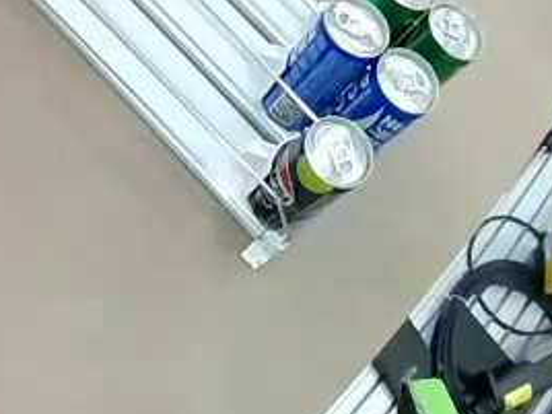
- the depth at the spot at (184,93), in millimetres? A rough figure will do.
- It's roughly 610 mm from the lens.
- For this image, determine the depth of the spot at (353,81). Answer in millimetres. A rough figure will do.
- That's 551 mm.
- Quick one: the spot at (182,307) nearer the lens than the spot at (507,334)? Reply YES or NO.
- YES
